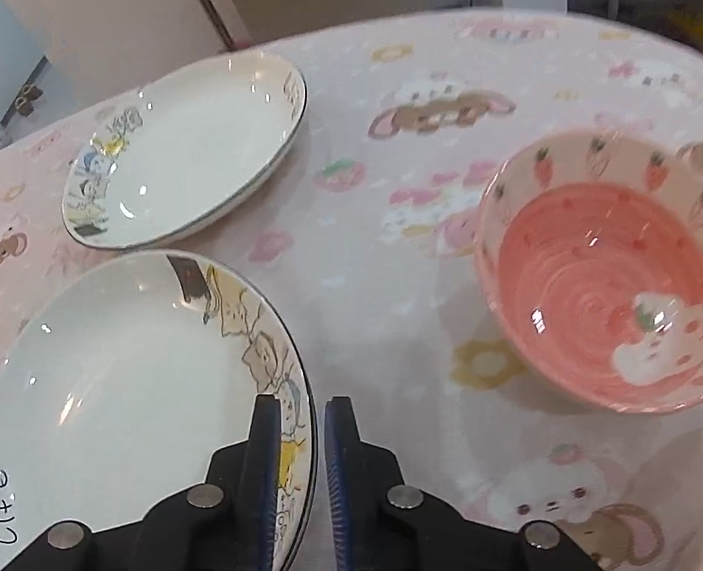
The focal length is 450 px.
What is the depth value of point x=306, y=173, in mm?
281 mm
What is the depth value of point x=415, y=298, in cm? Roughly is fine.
22 cm
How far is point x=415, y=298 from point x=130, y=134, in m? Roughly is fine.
0.29 m
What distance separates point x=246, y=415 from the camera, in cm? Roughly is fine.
19 cm
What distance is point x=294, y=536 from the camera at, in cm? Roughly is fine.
14 cm
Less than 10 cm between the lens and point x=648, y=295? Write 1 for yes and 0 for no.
0
